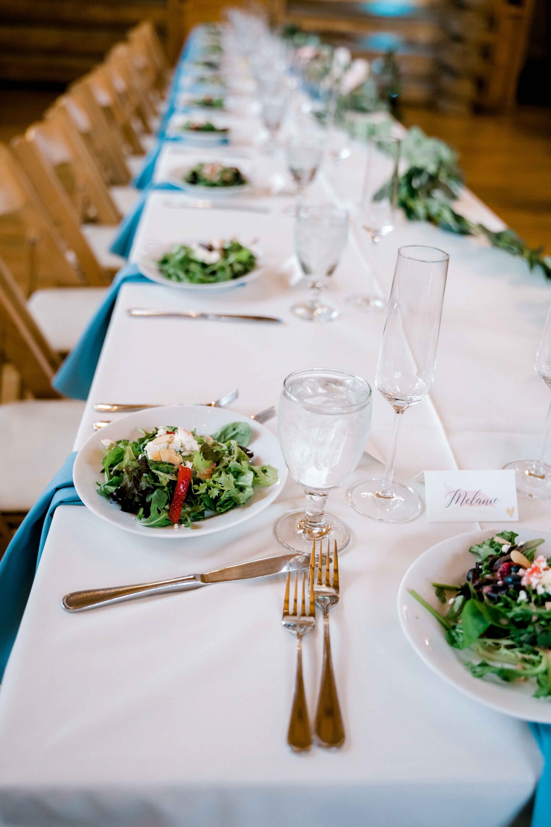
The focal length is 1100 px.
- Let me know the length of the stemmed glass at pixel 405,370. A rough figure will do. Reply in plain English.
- About 10 inches, I think.
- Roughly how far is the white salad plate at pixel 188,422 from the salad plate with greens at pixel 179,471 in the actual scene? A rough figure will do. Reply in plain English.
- I'd say 5 inches.
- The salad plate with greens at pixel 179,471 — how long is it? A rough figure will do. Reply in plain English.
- close to 7 inches
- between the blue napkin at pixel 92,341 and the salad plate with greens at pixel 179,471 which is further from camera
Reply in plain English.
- The blue napkin is further away.
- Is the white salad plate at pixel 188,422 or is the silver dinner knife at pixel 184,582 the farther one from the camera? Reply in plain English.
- The white salad plate, I'd say.
